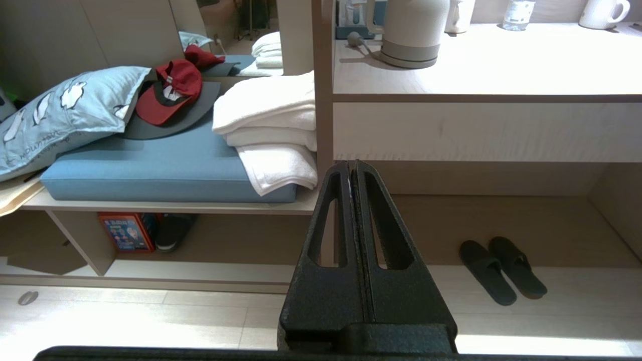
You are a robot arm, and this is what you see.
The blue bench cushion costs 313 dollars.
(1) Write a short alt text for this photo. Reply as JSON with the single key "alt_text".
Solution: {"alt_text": "A black gripper in front of a blue cushioned bench with a pillow, caps and folded white cloths, beside a shelf with a pair of dark slippers below"}
(2) Tell me the distance from the camera to the blue cushion at (x=150, y=170). A rough figure will do.
Solution: 894 millimetres
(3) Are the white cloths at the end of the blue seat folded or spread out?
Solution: Folded and stacked
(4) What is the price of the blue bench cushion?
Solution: The blue bench cushion costs 313 dollars.
(5) Which is farther out, the penguin-print pillow at (x=64, y=112) or the point at (x=167, y=93)?
Solution: The point at (x=167, y=93)
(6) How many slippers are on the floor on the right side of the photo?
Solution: Two slippers
(7) Depth order question: does the spot at pixel (x=500, y=229) come after the red-and-blue box at (x=126, y=231) going away from the camera?
Solution: Yes
